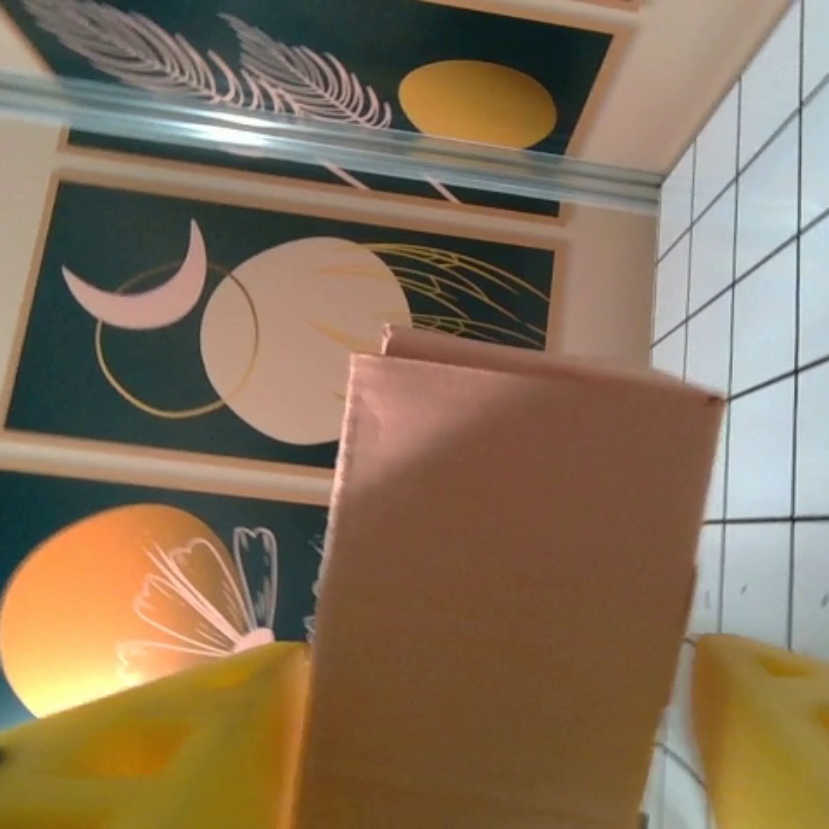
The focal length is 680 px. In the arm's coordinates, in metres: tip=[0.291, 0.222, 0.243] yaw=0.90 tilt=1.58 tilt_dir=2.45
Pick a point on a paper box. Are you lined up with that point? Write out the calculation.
Paper box: at (520, 491)
Going straight down, the gripper lands at: (498, 673)
Offset right in the picture ≈ 0.027 m
Offset up in the picture ≈ 0.003 m
Picture right, in the arm's axes = (cos(yaw), sin(yaw)) = (cos(0.90), sin(0.90)) = (0.622, 0.783)
Picture up, in the arm's axes = (-sin(yaw), cos(yaw)) = (-0.783, 0.622)
Move = offset right * picture right + offset up * picture up = 0.027 * (0.622, 0.783) + 0.003 * (-0.783, 0.622) = (0.014, 0.023) m
New position = tip + move = (0.291, 0.222) + (0.014, 0.023) = (0.305, 0.245) m
Distance to move = sqrt(0.014^2 + 0.023^2) = 0.027 m
Lined up (within 0.02 m)? 0.027 >= 0.02, so no
